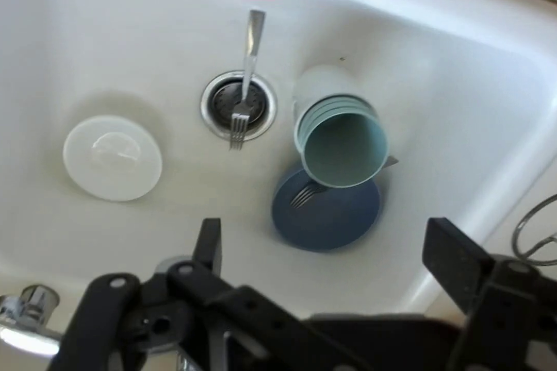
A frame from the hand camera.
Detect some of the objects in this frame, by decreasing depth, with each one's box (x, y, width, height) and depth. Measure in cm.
- blue plate: [271, 164, 110, 88]; 63.1 cm
- silver fork: [290, 156, 109, 53]; 61.7 cm
- silver fork: [230, 10, 36, 140]; 57.2 cm
- metal sink drain: [200, 71, 77, 70]; 55.5 cm
- white bowl: [63, 115, 99, 86]; 55.5 cm
- light green cup: [296, 95, 93, 93]; 45.7 cm

